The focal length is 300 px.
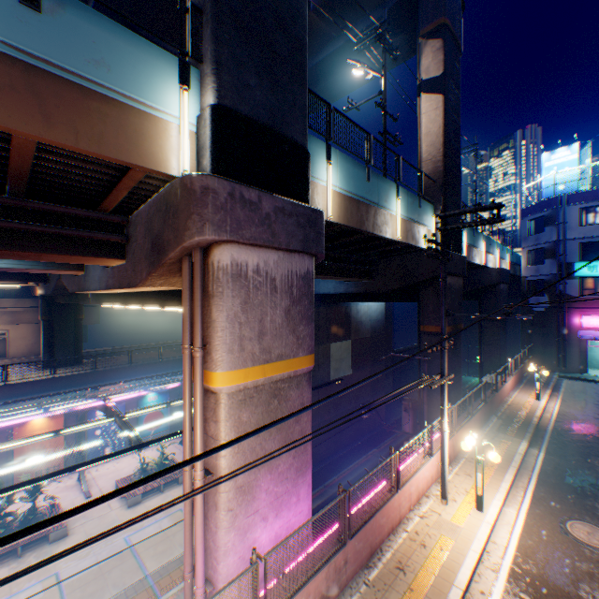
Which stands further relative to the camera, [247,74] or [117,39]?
[247,74]

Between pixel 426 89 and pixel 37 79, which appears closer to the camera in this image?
pixel 37 79

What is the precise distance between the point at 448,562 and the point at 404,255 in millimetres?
13600

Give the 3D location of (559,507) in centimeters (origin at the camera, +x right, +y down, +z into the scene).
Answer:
(850, 682, 980)

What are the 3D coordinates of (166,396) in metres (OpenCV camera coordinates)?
(-11.85, 8.61, 26.61)

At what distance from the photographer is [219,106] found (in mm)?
6465

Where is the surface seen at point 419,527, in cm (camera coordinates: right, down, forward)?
(350, 663, 872)

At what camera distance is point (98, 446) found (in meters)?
23.0

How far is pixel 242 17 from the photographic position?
685 cm

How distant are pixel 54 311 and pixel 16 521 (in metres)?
18.8

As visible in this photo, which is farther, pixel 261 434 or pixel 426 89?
pixel 426 89

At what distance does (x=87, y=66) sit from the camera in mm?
5281

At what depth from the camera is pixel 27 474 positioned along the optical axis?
1591cm

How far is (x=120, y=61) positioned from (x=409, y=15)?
68.7 ft

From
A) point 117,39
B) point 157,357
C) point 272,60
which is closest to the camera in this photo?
point 117,39

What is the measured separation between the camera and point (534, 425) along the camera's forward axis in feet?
51.2

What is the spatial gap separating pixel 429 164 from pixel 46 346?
35.2 meters

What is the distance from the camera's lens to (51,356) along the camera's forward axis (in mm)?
28375

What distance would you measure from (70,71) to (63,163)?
6.31 ft

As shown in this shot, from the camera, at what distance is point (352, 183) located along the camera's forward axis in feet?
36.6

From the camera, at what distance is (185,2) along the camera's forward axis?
17.8 metres

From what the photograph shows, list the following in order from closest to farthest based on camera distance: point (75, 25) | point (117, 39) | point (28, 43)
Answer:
1. point (28, 43)
2. point (75, 25)
3. point (117, 39)

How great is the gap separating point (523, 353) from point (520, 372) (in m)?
1.76
